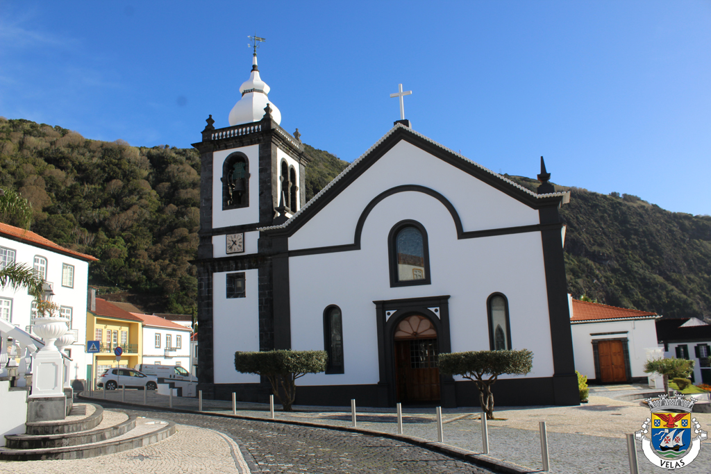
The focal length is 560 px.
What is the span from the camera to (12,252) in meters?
29.0

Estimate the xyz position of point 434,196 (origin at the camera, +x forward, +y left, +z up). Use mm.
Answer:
(19969, -2801, 1456)

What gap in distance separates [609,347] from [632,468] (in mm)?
24252

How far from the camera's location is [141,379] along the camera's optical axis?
110 ft

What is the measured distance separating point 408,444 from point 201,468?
4.20 meters

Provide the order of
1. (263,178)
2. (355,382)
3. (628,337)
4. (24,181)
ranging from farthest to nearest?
(24,181) > (628,337) > (263,178) > (355,382)

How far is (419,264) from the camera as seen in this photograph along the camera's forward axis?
65.3 feet

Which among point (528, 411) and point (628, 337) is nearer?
point (528, 411)

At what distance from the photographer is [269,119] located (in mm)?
23562

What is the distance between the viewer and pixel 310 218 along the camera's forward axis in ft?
70.2

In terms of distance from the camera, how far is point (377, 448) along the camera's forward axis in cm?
1041

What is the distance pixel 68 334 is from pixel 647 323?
26401 millimetres

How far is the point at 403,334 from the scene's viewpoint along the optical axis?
19594mm

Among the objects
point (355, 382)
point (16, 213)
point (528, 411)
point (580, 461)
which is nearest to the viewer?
point (580, 461)

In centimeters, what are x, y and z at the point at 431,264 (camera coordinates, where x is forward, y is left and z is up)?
(1953, -264, -94)

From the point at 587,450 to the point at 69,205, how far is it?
8367 centimetres

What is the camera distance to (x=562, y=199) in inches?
741

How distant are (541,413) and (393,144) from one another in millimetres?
10557

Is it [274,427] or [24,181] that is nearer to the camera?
[274,427]

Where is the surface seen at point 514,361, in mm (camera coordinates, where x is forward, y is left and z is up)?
(14297, -4037, -3180)

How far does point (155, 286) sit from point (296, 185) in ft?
194

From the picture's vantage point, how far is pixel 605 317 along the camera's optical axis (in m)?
28.6
